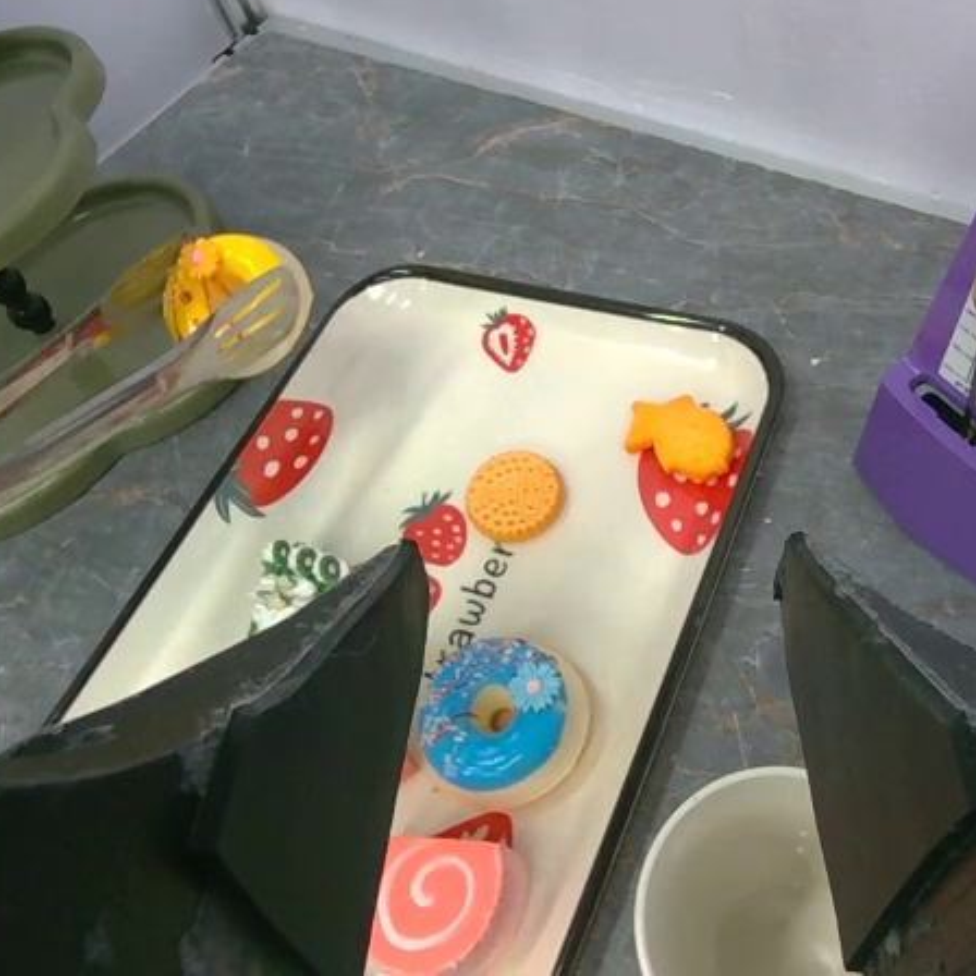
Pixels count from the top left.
<question>Of left or right, which half of the picture contains the orange fish pastry located at (676, 430)?</question>
<answer>Right</answer>
<question>Trimming one side off the image so that the orange fish pastry located at (676, 430) is cut out, which side goes, the right or left?</question>
<answer>Right</answer>
